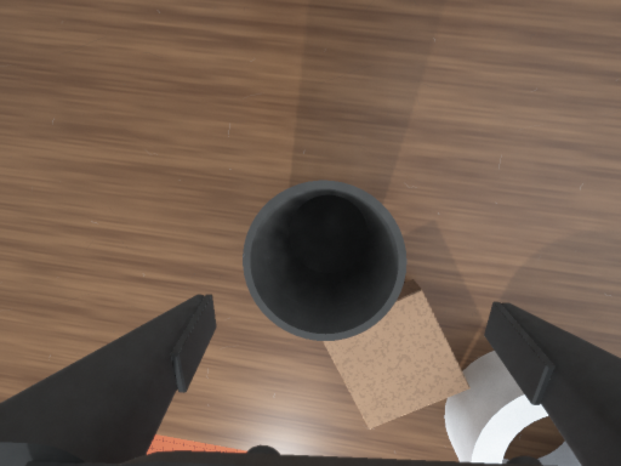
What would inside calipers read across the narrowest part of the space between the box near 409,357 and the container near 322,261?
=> 24 mm
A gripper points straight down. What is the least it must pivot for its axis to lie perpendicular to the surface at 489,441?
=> 0 degrees
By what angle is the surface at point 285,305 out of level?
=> 89 degrees
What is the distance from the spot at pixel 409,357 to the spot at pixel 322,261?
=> 88 mm
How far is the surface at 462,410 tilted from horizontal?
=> 90 degrees
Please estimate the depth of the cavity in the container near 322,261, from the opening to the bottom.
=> 93 mm
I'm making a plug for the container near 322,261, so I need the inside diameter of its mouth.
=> 65 mm
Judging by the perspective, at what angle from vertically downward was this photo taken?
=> 9 degrees
